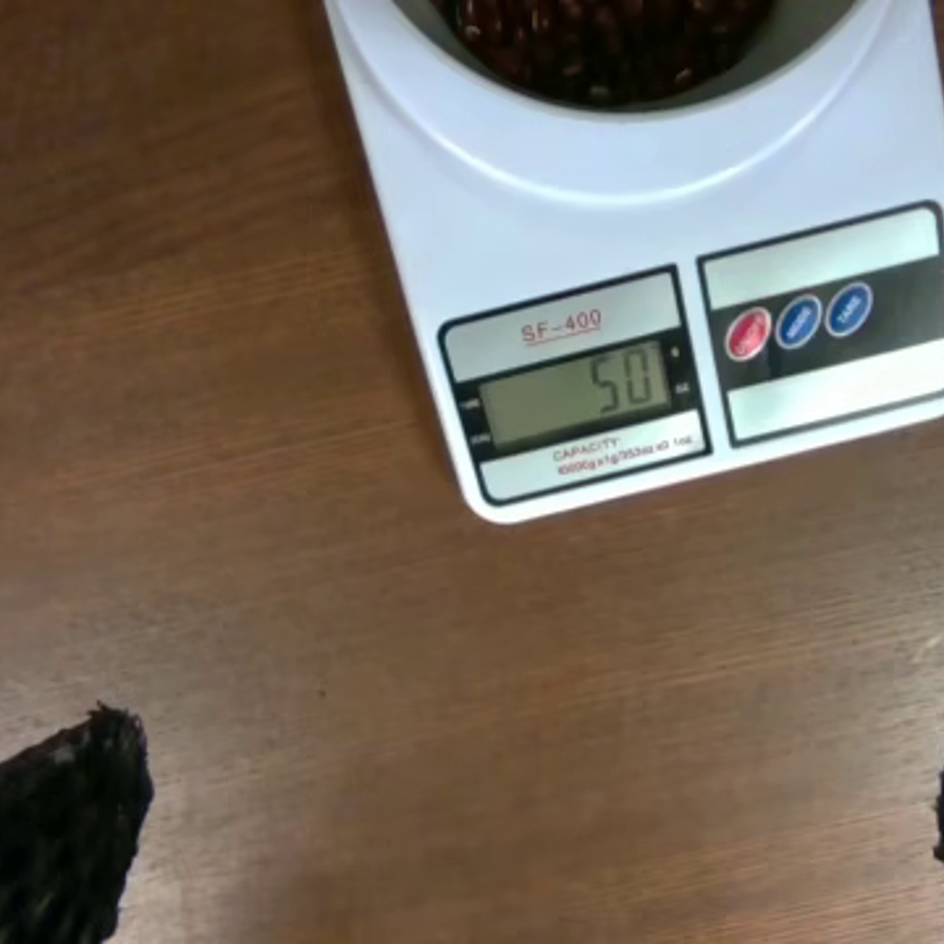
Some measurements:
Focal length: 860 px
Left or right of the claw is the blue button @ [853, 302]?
right
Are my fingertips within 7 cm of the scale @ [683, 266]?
no
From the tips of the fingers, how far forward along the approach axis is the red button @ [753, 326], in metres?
0.162 m
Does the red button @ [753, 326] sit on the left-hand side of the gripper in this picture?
no
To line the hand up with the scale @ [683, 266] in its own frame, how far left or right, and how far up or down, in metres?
right 0.034 m and up 0.020 m
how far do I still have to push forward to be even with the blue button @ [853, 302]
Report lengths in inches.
6.5 in
